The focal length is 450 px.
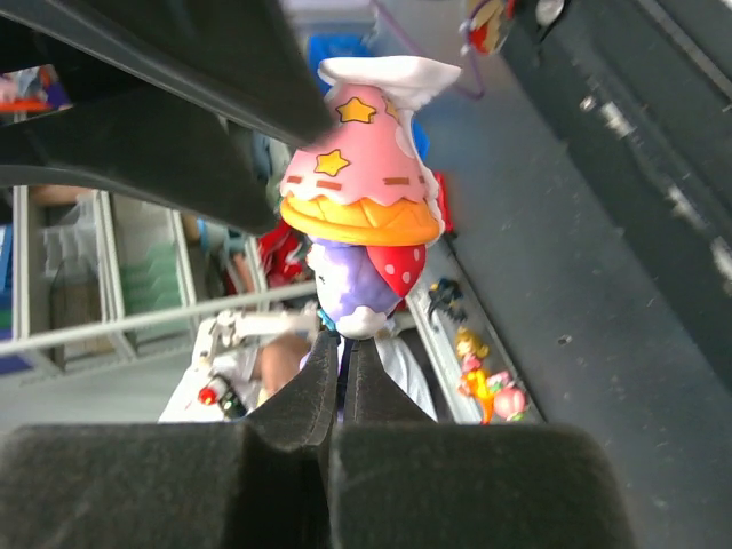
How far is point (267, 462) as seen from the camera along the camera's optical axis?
0.044 metres

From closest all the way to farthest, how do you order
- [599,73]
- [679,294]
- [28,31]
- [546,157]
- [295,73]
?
[295,73]
[28,31]
[679,294]
[599,73]
[546,157]

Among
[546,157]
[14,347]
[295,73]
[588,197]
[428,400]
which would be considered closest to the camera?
[295,73]

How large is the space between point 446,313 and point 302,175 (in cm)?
61.1

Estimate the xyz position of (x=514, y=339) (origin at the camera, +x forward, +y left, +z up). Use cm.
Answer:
(58.1, -18.8, -8.0)

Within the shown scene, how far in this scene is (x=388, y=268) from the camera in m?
0.120

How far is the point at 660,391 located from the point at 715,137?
0.708 ft

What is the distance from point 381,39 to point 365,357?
77.7 cm

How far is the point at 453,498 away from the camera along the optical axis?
0.100 feet

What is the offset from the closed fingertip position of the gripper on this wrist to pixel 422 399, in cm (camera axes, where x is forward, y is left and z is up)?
(72.1, -11.0, -21.8)

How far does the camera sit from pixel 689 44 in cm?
32.2

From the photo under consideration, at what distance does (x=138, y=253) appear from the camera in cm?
197.8

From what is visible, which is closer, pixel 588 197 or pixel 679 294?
pixel 679 294

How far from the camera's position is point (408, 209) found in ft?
0.387

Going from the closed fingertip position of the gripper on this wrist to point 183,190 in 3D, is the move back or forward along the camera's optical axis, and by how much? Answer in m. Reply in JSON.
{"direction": "forward", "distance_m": 0.026}

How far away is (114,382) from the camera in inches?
83.66

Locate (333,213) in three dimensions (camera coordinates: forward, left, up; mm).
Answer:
(112, 9, 16)

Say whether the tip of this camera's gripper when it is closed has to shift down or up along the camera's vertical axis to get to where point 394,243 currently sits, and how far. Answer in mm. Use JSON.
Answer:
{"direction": "up", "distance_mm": 28}

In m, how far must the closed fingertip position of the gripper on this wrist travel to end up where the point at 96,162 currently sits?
0.115

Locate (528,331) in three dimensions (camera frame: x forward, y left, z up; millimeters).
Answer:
(548, -196, -66)

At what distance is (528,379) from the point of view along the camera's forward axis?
566mm

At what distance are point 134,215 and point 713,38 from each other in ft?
7.288

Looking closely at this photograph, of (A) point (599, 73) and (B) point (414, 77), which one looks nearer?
(B) point (414, 77)

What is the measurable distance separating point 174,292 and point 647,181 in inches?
74.06

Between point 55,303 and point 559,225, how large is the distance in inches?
78.74

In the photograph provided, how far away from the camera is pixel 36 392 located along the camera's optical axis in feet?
6.681

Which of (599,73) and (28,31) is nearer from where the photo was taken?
(28,31)
